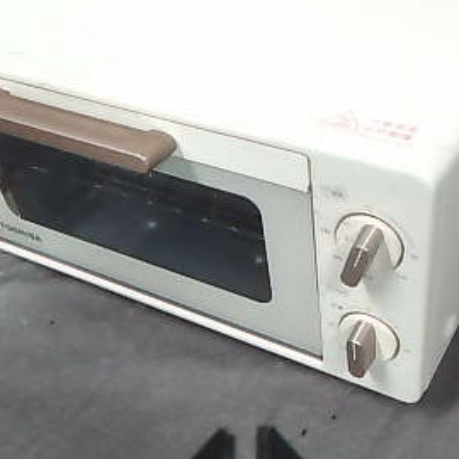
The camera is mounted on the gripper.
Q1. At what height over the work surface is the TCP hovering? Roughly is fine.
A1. 0.32 m

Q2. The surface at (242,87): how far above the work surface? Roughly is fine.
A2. 0.20 m

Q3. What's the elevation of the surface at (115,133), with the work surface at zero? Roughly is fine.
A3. 0.19 m

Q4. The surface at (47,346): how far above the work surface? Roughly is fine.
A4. 0.00 m

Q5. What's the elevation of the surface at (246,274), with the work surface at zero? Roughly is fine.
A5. 0.09 m

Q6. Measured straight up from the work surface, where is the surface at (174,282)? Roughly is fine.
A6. 0.05 m

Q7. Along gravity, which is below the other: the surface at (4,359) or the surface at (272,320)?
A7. the surface at (4,359)

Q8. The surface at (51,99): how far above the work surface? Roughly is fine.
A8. 0.19 m

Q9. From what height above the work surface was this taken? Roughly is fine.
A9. 0.43 m

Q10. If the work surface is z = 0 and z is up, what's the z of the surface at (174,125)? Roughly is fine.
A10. 0.20 m

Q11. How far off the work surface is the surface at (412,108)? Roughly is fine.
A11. 0.20 m

